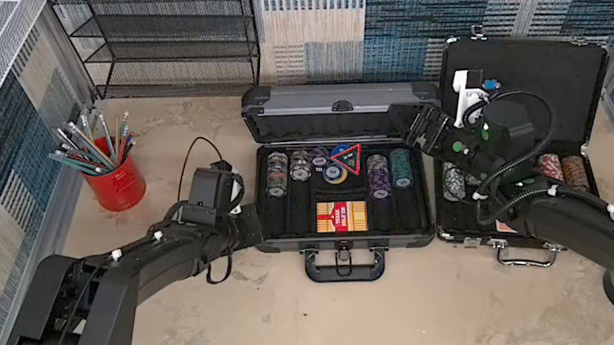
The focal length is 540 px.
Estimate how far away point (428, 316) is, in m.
0.902
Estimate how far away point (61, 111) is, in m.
1.167
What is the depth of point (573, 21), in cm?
114.6
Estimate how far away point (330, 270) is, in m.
0.929
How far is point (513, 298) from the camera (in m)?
0.921
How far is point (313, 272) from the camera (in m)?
0.928
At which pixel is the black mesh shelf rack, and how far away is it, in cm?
(148, 16), 112.1 cm
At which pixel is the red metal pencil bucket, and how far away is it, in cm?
(122, 188), 97.9 cm
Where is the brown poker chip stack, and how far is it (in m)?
(576, 182), 1.013 m
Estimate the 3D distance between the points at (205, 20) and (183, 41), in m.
0.074
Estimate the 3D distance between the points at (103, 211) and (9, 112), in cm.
24.2
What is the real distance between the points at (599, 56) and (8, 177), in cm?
108.8
